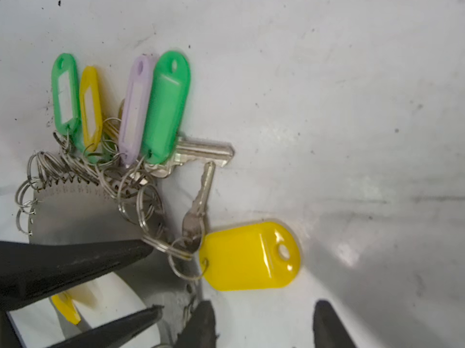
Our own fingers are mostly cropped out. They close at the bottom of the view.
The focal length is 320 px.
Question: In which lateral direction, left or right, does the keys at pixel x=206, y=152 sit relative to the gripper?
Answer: Left.

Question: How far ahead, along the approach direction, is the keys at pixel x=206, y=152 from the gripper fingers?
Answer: 6 centimetres.

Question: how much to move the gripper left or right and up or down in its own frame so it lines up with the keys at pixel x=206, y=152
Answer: Left: 2 centimetres, then up: 2 centimetres.

